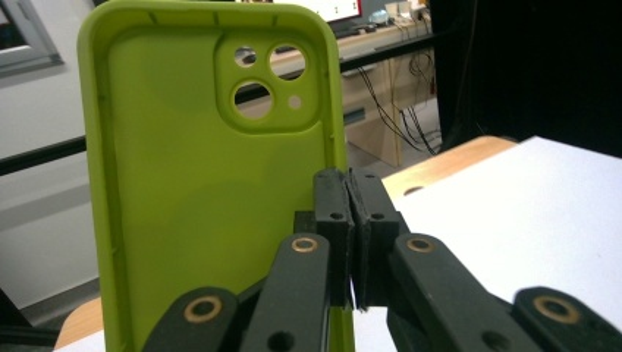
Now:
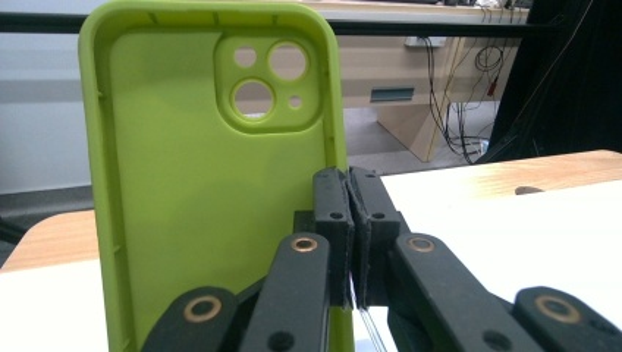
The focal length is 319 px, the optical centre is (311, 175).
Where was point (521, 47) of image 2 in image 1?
[436, 53]
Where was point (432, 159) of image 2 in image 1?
[402, 162]
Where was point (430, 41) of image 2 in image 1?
[362, 67]
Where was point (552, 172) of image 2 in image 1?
[436, 169]
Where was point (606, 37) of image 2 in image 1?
[500, 26]
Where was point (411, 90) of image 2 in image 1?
[362, 110]
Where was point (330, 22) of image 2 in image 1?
hidden
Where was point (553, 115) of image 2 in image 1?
[485, 98]
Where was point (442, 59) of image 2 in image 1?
[379, 77]
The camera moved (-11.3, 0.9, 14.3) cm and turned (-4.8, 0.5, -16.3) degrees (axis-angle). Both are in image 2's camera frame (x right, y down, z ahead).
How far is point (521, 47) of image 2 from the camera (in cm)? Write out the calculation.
In image 1: (436, 53)
Lens distortion: small
Without the rotation = (436, 53) rotated by (4.8, -0.5, 16.3) degrees = (470, 64)
Parallax in x = 470 − 521 = -51 px
Pixels from centre = 470 − 311 = 159 px
Depth = (focal length × move right − pixels from centre × move ahead) / parallax = (319 × (-11.3) − 159 × 14.3) / (-51) = (-3604.7 − 2273.7) / (-51) = -5878.4 / (-51) = 115.3 cm
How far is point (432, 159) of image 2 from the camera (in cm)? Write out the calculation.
In image 1: (402, 162)
Lens distortion: small
Without the rotation = (402, 162) rotated by (4.8, -0.5, 16.3) degrees = (403, 161)
Parallax in x = 403 − 432 = -29 px
Pixels from centre = 403 − 311 = 92 px
Depth = (focal length × move right − pixels from centre × move ahead) / parallax = (319 × (-11.3) − 92 × 14.3) / (-29) = (-3604.7 − 1315.6) / (-29) = -4920.3 / (-29) = 169.7 cm
